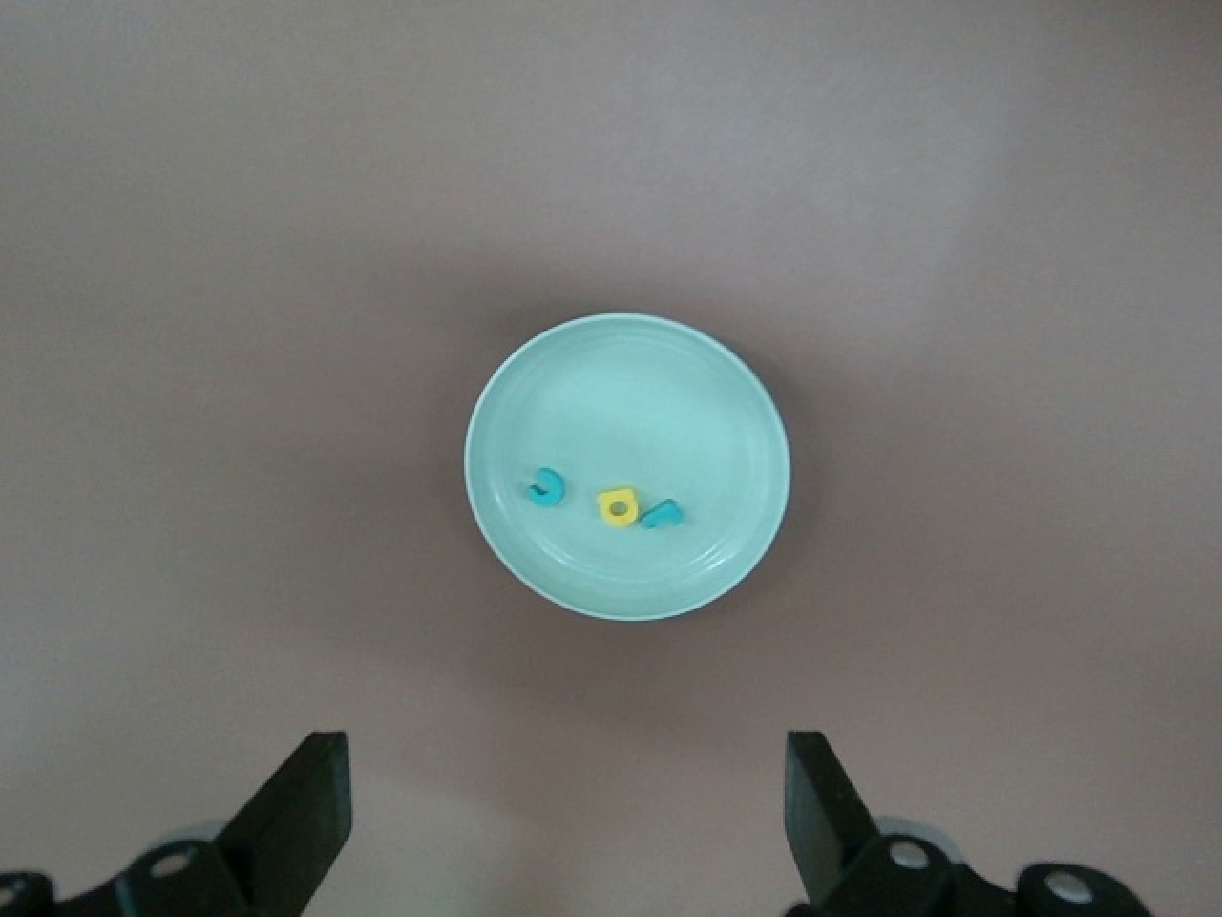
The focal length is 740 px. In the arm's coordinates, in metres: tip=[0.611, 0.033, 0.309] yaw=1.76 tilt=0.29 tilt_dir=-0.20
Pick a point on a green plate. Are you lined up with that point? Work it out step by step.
Green plate: at (634, 402)
Where the gripper would land: (655, 392)
Gap right in the picture ≈ -0.013 m
Gap up in the picture ≈ -0.007 m
Picture right, in the arm's axes = (cos(yaw), sin(yaw)) = (cos(1.76), sin(1.76)) = (-0.188, 0.982)
Picture up, in the arm's axes = (-sin(yaw), cos(yaw)) = (-0.982, -0.188)
Move = gap right × picture right + gap up × picture up = -0.013 × (-0.188, 0.982) + (-0.007) × (-0.982, -0.188) = (0.009, -0.011) m
New position = tip + move = (0.611, 0.033) + (0.009, -0.011) = (0.620, 0.022) m
Distance to move = √(0.009² + (-0.011)²) = 0.014 m
Lined up (within 0.02 m)? 0.014 < 0.02, so yes
